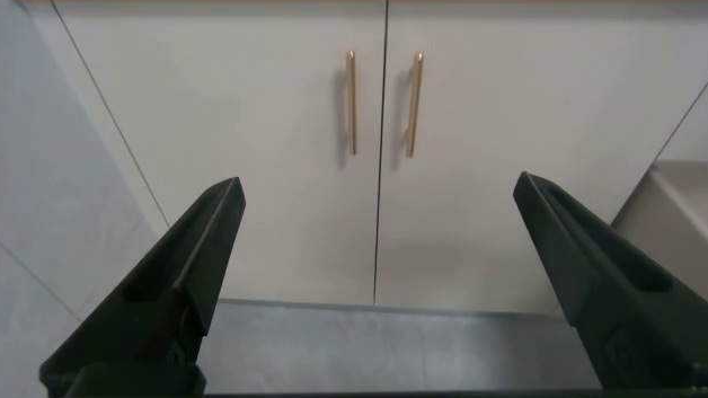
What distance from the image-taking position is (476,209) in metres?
0.619

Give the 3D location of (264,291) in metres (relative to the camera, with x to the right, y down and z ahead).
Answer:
(-0.204, 0.209, 0.826)

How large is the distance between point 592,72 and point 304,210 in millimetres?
461

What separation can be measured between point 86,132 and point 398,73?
18.29 inches

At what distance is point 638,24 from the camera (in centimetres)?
40.8

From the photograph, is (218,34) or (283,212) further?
(283,212)

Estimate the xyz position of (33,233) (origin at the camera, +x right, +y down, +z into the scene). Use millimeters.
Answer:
(-419, 45, 471)

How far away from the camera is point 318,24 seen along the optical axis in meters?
0.432

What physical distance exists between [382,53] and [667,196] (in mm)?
453

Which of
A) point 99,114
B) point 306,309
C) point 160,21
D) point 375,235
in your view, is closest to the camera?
point 160,21

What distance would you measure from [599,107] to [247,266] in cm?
66.9

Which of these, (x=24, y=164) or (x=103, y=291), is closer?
(x=24, y=164)

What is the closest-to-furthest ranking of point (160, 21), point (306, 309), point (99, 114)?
1. point (160, 21)
2. point (99, 114)
3. point (306, 309)

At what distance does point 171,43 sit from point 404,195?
39.3cm

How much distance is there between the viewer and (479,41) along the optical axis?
433 mm

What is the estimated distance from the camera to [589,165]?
543 mm

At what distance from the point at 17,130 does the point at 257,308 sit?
654 millimetres

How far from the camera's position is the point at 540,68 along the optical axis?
45.0cm

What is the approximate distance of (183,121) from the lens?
53.7cm

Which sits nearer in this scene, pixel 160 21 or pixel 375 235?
pixel 160 21

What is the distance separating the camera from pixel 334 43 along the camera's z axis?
0.446m

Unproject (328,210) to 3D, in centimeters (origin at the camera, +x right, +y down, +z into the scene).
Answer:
(-4.6, 2.1, 64.3)

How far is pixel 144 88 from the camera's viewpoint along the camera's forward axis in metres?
0.507
